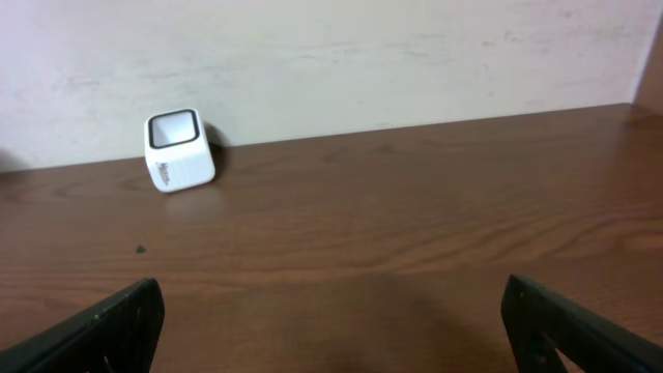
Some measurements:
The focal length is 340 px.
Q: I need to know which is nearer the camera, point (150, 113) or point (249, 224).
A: Point (249, 224), it seems.
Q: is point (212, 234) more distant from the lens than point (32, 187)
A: No
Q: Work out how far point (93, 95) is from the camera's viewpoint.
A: That's 56.5 cm.
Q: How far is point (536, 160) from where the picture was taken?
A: 46.0 cm, roughly.
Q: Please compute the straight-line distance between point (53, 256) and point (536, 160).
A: Somewhere around 64.0 cm.
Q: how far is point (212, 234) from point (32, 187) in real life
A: Close to 42.6 cm.
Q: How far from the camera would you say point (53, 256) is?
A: 41.1 cm from the camera.
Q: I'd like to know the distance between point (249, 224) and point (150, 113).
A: 32.2 cm or so.
